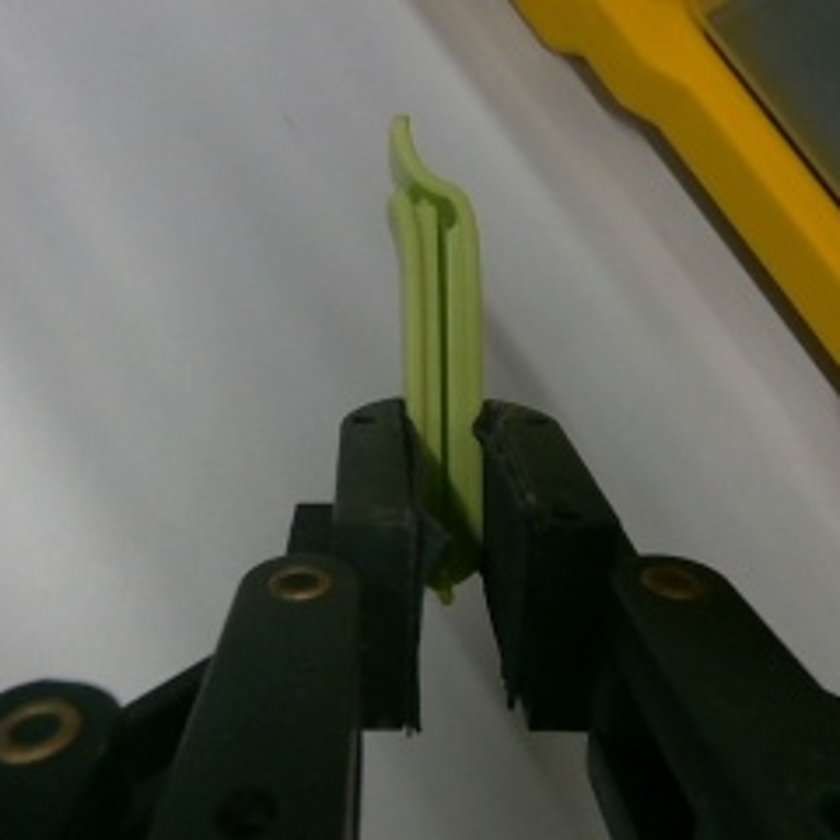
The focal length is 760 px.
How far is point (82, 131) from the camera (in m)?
0.168
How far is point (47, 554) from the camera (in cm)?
14.5
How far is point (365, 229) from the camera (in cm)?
16.9
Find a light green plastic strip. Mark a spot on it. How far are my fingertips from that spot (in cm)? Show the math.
Where the fingertips would meet: at (440, 463), depth ≈ 11.2 cm
Light green plastic strip: at (435, 232), depth ≈ 8.5 cm
Forward = object depth - fingertip depth = 8.5 - 11.2 = -2.7 cm
Right of the fingertips ≈ -0.3 cm
Down from the fingertips ≈ -2.7 cm
Total distance = √(forward² + right² + down²) = √((-2.7)² + (-0.3)² + (-2.7)²) = 3.8 cm
